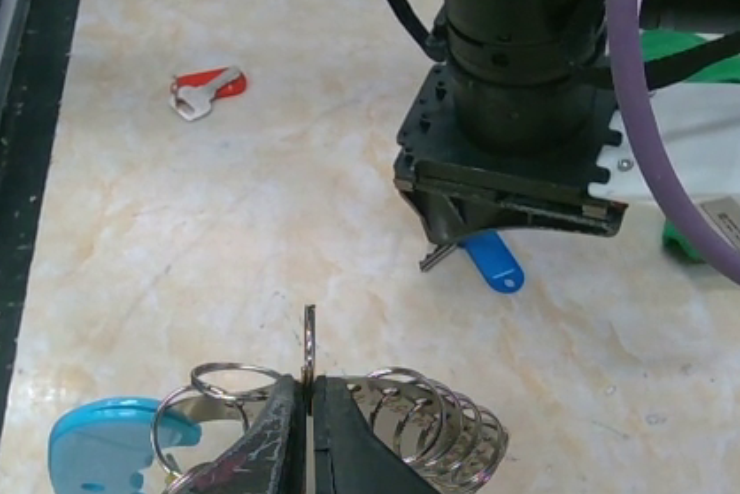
How far ahead of your fingertips is the key near <190, 101>, counting only the way the gripper faces? Don't use digits. twenty-nine centimetres
The key near <190, 101> sideways from the fingers: how far? Don't use digits. eight centimetres left
